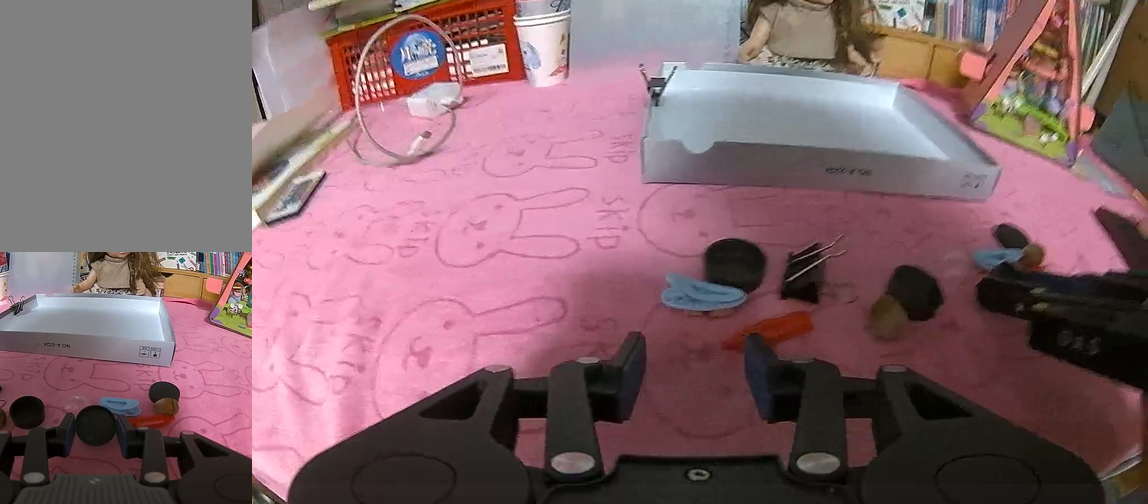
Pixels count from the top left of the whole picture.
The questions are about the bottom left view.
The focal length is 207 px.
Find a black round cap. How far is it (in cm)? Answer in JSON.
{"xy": [95, 425], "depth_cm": 13.2}
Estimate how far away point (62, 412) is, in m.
0.196
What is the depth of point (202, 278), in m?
0.487
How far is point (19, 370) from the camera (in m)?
0.254
